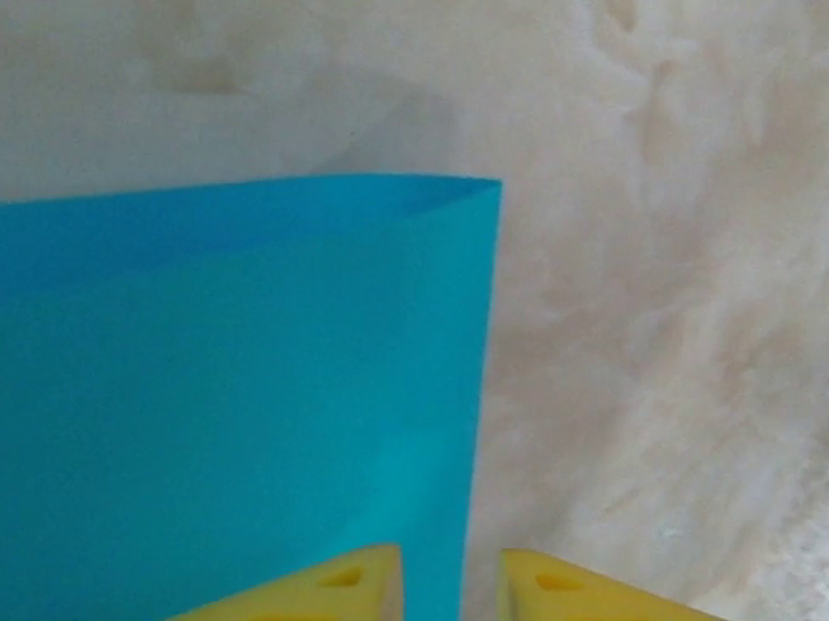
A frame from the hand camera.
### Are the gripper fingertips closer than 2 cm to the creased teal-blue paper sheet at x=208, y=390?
No.

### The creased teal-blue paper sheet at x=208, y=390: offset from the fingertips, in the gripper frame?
3.4 cm left, 2.6 cm up, 0.9 cm forward.

